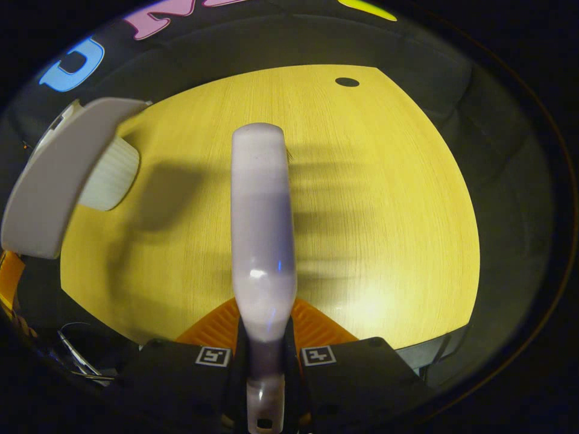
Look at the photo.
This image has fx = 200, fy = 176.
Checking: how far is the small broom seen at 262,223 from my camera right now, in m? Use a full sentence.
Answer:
The camera sees the small broom seen at 262,223 at a depth of 0.101 meters.
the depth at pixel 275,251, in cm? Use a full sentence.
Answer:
In camera coordinates, pixel 275,251 has a depth of 9.9 centimeters.
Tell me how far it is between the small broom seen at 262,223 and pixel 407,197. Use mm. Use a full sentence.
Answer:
A straight line from the small broom seen at 262,223 to pixel 407,197 would be 189 millimeters long.
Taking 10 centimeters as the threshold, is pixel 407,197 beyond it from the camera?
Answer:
yep
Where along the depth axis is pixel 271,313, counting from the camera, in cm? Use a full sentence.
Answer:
Pixel 271,313 has a depth from the camera of 9.2 centimeters.
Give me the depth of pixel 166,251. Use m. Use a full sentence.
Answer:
The range from the camera to pixel 166,251 is 0.226 meters.
